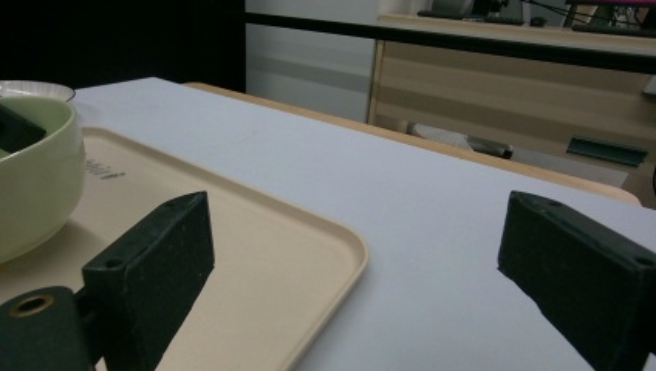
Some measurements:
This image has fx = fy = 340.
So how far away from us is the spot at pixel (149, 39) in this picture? It's roughly 122.0 cm from the lens.
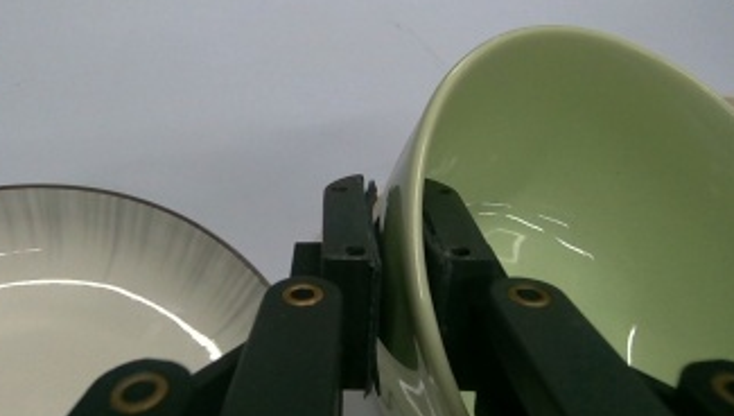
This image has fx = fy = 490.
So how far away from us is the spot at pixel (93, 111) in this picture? It's roughly 22.1 cm from the lens.
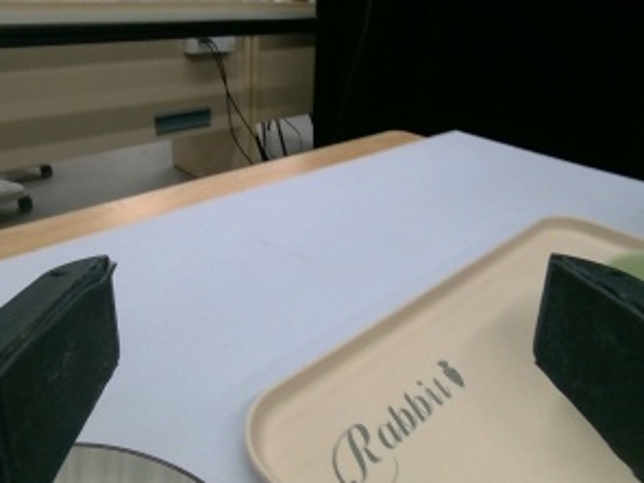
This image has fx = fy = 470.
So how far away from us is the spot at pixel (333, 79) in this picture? It's roughly 147.9 cm from the lens.
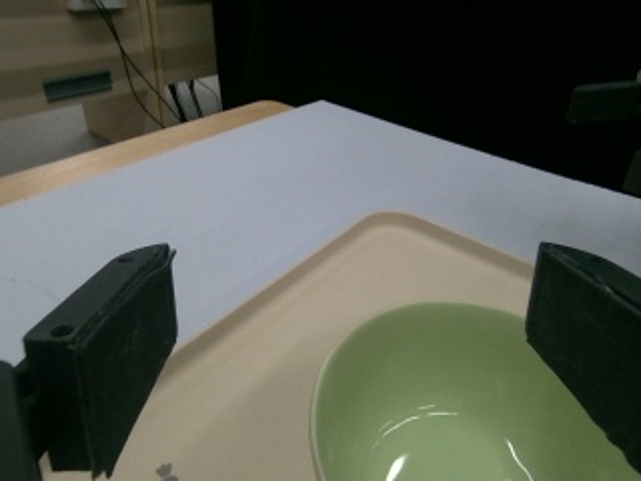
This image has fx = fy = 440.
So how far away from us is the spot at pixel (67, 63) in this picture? It's roughly 121.0 cm from the lens.
